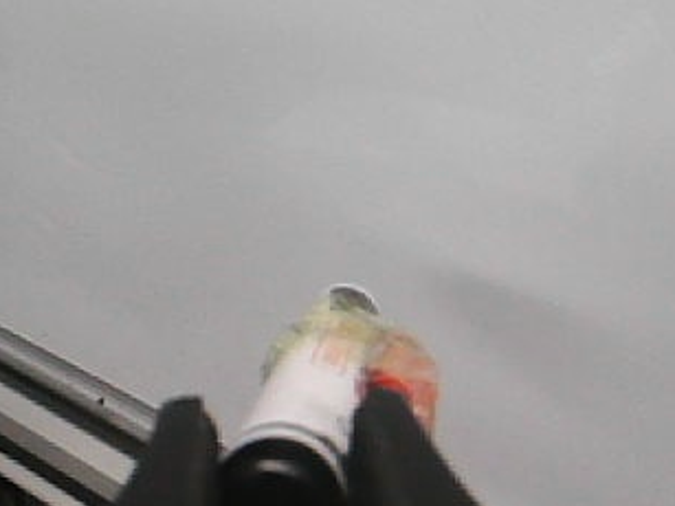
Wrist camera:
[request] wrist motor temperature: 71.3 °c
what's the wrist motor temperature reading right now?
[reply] 71.3 °c
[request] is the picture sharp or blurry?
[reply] it's pretty blurry and low-res, with soft edges and little fine detail.
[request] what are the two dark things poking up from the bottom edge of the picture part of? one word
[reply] gripper
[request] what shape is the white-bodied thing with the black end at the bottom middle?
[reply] roughly a cylinder
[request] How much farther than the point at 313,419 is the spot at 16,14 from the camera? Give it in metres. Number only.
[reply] 0.244
